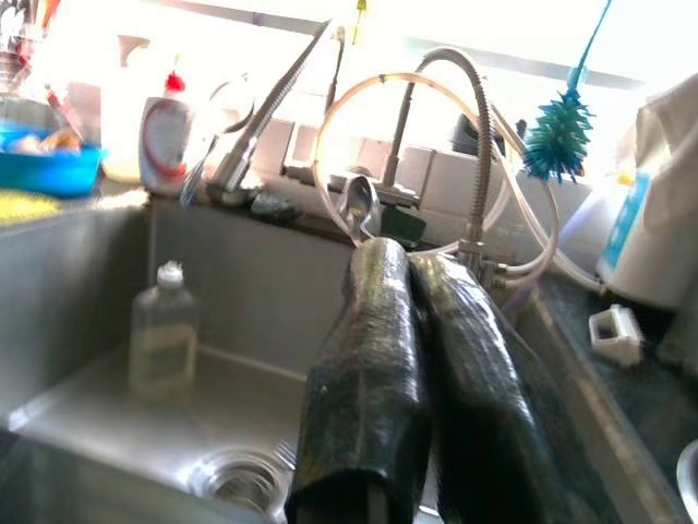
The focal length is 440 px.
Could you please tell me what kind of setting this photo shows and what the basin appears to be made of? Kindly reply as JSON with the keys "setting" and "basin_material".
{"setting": "sink area", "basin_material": "metal"}

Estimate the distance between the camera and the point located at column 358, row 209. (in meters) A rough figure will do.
0.55 meters.

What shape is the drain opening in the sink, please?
The drain is round.

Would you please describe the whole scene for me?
The view looks over a metal sink with a drain and a clear bottle standing inside it, while two dark, shiny gripper fingers reach in from the bottom. Behind the sink are hoses, a coiled metal spout, a teal bristly brush, a blue container and several bottles. Bright light washes out the background.

